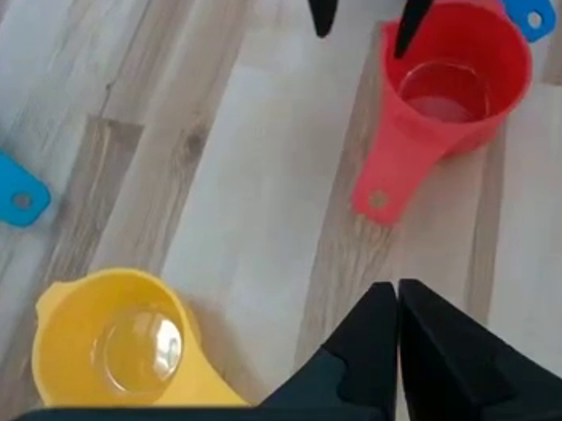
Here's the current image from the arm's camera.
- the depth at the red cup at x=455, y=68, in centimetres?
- 32.7 centimetres
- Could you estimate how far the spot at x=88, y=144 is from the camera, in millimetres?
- 359 millimetres
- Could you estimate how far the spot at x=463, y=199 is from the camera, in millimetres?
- 310 millimetres
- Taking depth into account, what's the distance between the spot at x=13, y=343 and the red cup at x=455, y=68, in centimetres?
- 31.7 centimetres
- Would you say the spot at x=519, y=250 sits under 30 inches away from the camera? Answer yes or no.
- yes
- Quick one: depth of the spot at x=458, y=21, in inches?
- 11.8 inches
